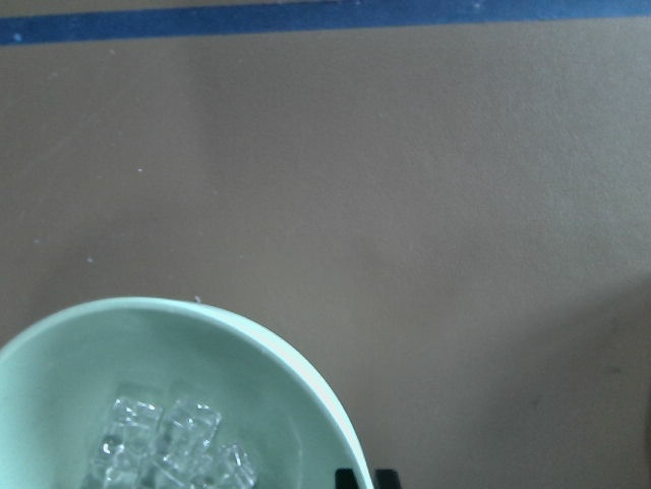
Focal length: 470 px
Do you have the bowl in sight? Reply YES or NO.
YES
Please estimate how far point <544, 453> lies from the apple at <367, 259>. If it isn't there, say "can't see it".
can't see it
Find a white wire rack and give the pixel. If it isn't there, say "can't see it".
can't see it
